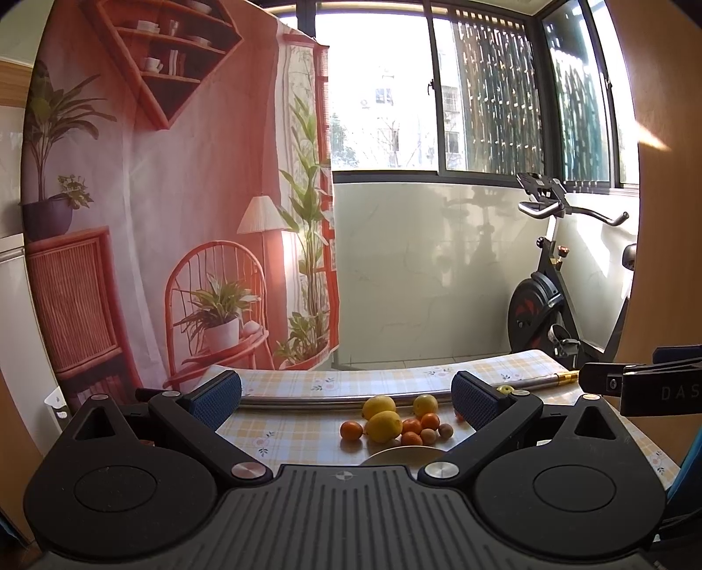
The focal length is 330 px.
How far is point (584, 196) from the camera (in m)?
1.240
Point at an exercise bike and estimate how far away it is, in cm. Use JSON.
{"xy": [539, 315], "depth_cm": 127.9}
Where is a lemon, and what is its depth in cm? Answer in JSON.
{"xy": [384, 426], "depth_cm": 51.7}
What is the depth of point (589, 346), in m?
0.981
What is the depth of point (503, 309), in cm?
175.3
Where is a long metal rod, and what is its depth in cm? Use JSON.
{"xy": [249, 402], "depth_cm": 63.2}
